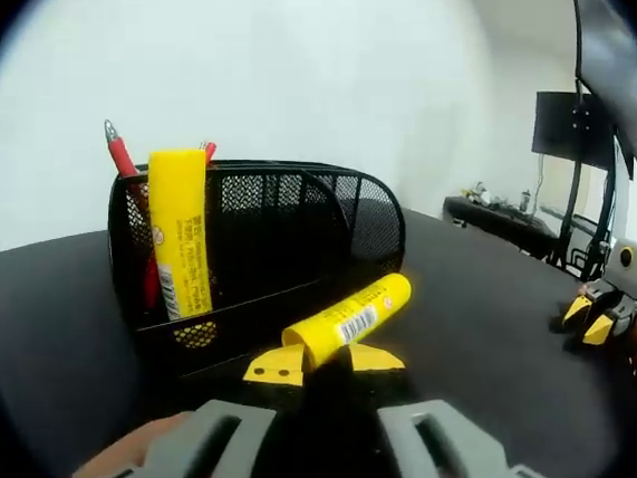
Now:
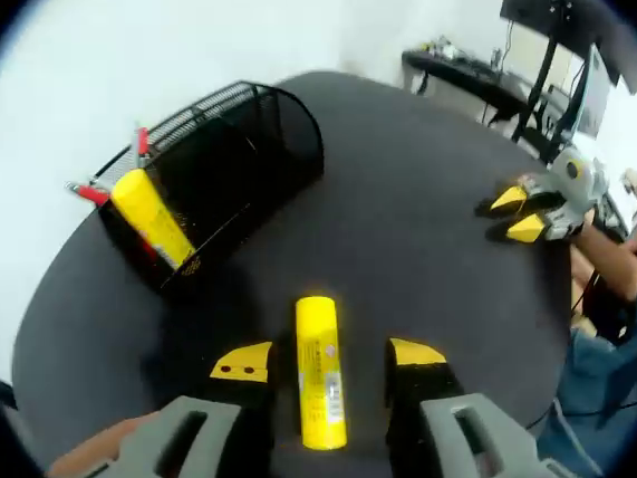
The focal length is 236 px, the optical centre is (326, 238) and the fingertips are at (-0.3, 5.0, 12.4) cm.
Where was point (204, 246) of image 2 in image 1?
[231, 309]
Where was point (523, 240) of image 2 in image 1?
[596, 343]
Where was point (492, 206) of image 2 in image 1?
[564, 318]
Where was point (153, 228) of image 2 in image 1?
[176, 233]
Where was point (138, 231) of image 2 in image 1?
[155, 228]
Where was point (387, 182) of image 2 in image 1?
[460, 297]
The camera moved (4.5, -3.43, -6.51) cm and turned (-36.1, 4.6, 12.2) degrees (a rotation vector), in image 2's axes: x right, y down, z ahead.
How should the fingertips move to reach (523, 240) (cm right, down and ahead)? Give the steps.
Match in image 1: (596, 343)
Lens distortion: too large to triangulate
Depth by eye ~ 20.3 cm
Right of the camera ~ 22.9 cm
Down from the camera ~ 0.3 cm
Offset = (right, down, depth) - fingertips = (22.9, 0.3, 20.3) - (-0.3, 5.0, 12.4) = (23.2, -4.7, 7.9) cm
Between the fingers? no
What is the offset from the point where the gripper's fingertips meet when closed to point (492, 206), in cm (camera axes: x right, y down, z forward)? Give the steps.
Match in image 1: (564, 318)
Lens distortion: too large to triangulate
Depth by eye ~ 23.0 cm
Right of the camera ~ 19.8 cm
Down from the camera ~ -3.9 cm
Offset = (right, down, depth) - fingertips = (19.8, -3.9, 23.0) - (-0.3, 5.0, 12.4) = (20.1, -8.9, 10.6) cm
Between the fingers? no
